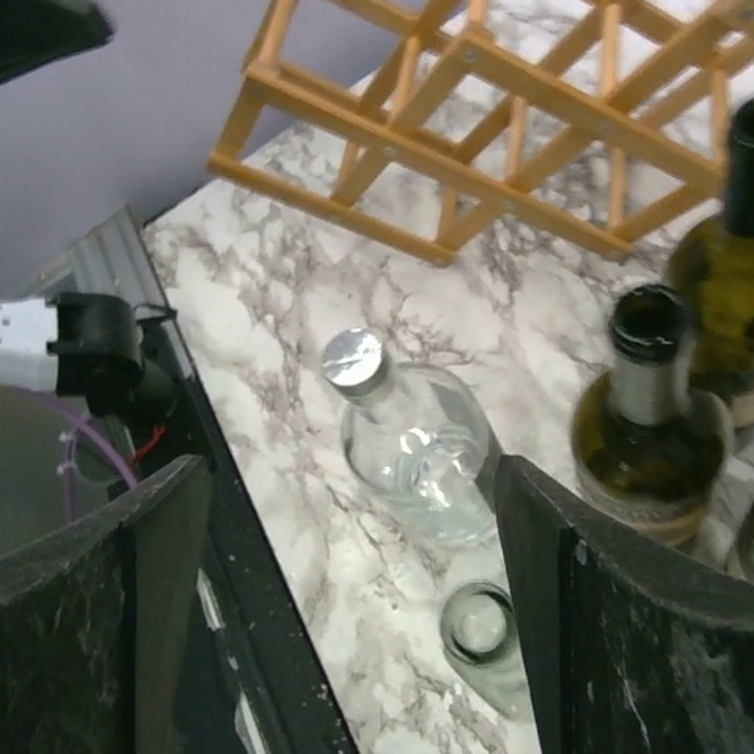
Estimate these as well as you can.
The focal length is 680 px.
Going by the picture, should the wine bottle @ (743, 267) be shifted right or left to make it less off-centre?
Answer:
Left
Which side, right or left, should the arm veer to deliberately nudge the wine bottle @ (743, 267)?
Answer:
Right
